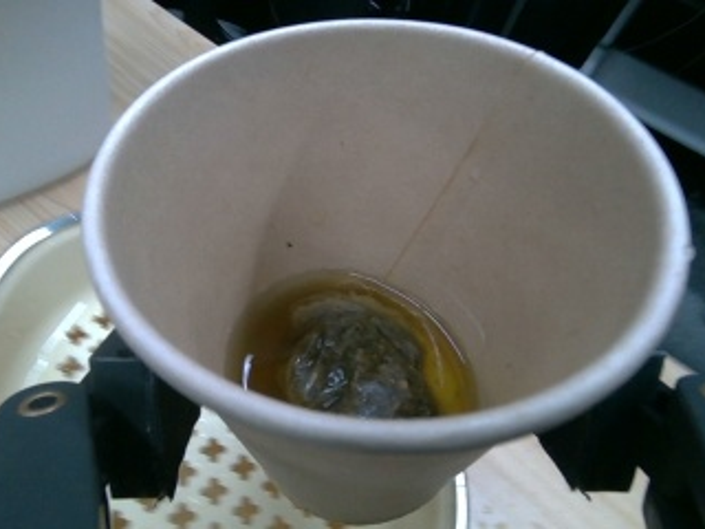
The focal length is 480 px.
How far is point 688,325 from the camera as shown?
1369 millimetres

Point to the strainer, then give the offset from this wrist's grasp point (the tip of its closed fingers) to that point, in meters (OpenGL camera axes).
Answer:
[12, 331], offset (-0.105, -0.015, -0.028)

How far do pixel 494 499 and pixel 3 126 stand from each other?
35.9 cm

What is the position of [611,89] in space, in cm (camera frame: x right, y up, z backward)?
(89.4, 60.9, -173.4)

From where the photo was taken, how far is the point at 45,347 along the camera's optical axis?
152mm

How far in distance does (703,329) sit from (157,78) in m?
1.505

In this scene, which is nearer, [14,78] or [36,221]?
[14,78]

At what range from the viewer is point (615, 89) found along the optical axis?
172.6cm

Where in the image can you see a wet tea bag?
(358, 358)

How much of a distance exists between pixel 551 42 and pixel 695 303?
1094mm

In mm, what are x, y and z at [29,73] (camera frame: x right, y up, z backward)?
(-192, 114, -268)

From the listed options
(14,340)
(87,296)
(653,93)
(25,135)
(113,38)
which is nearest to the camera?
(14,340)

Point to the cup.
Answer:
[384, 221]

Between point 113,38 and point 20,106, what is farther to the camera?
point 113,38

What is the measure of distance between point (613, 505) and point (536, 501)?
49mm

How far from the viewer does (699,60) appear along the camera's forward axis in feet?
5.417

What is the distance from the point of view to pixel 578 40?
1.826m

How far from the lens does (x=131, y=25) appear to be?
0.492 metres

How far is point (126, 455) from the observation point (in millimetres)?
66

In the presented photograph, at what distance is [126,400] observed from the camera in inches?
2.53
